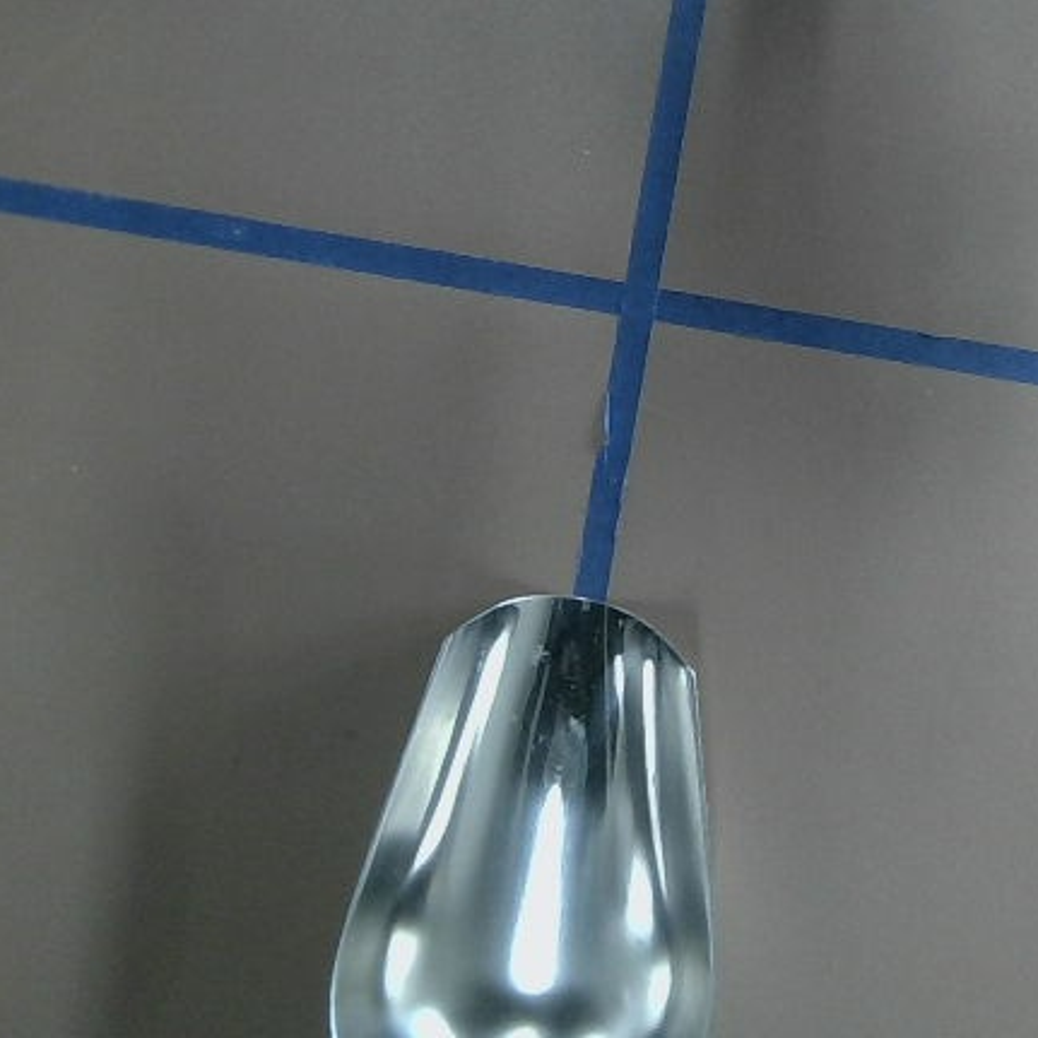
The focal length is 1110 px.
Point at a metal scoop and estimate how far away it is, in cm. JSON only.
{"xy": [531, 904], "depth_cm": 30.0}
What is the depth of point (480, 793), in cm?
30.3
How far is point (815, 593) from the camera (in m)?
0.331
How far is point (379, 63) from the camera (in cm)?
32.7
